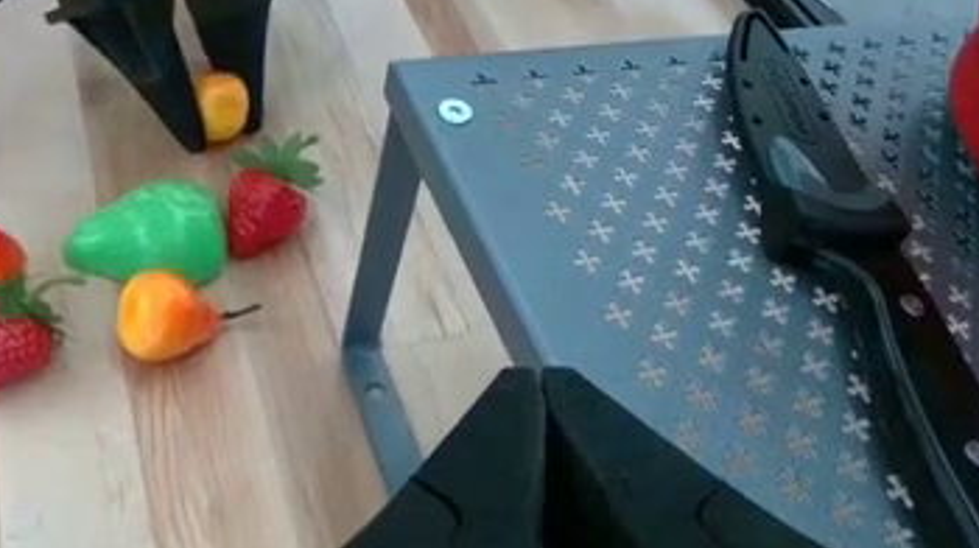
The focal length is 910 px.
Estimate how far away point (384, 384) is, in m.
0.338
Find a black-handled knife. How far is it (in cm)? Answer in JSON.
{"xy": [834, 227], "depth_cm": 21.7}
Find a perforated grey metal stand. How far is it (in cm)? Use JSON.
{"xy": [569, 146], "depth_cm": 24.0}
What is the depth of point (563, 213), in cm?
22.3
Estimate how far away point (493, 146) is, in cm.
23.4
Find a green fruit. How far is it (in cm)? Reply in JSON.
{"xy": [152, 230], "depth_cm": 34.3}
